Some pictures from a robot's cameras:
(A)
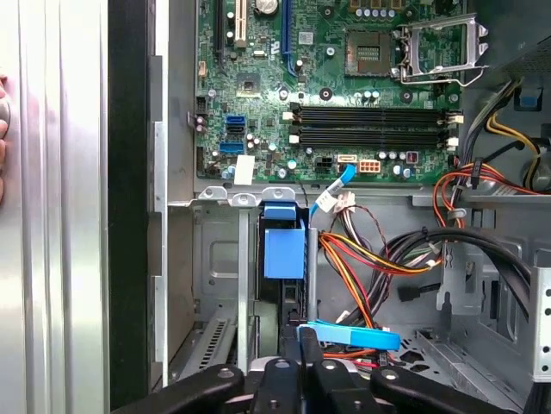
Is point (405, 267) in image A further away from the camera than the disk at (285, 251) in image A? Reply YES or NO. YES
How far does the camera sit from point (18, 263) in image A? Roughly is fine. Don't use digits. Thirty-four centimetres
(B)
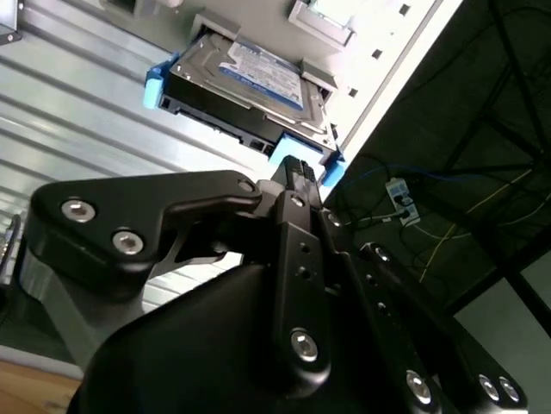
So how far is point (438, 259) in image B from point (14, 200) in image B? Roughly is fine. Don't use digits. One hundred sixty centimetres
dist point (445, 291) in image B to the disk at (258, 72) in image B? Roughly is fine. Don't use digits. One hundred seventy-eight centimetres
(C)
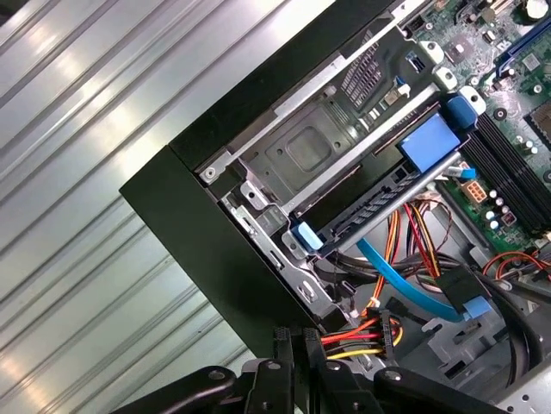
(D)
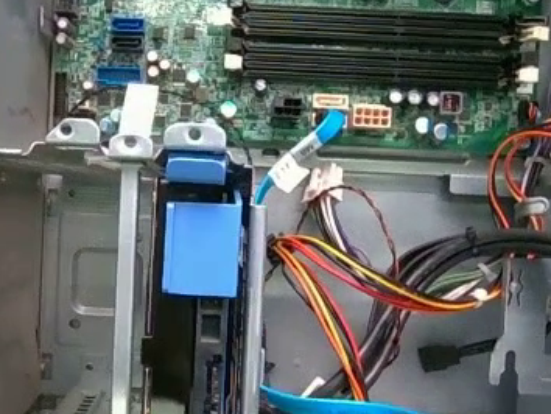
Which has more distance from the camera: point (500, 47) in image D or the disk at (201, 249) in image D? Point (500, 47) in image D
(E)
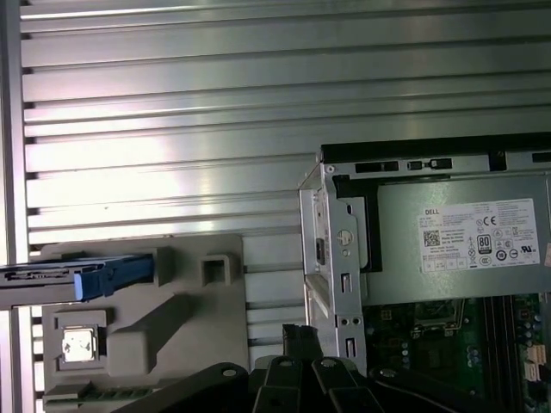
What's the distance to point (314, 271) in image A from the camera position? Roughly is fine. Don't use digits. Nineteen centimetres
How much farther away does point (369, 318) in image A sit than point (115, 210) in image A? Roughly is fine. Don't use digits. Ten centimetres
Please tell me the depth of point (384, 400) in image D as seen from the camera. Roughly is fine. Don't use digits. Thirty-four centimetres
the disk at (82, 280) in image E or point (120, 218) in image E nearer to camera The disk at (82, 280) in image E
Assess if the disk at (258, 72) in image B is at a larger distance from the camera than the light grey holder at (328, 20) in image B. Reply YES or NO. NO
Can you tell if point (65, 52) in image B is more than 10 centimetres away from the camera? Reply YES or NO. YES
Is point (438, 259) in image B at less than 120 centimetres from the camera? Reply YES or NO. NO
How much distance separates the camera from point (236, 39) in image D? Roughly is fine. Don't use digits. Twenty-nine centimetres
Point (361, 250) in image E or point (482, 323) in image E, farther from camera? Point (482, 323) in image E
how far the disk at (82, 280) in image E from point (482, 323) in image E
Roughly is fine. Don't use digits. Thirty-seven centimetres
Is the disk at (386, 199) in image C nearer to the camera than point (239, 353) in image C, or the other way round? The disk at (386, 199) in image C
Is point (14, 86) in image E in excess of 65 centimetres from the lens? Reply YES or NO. NO
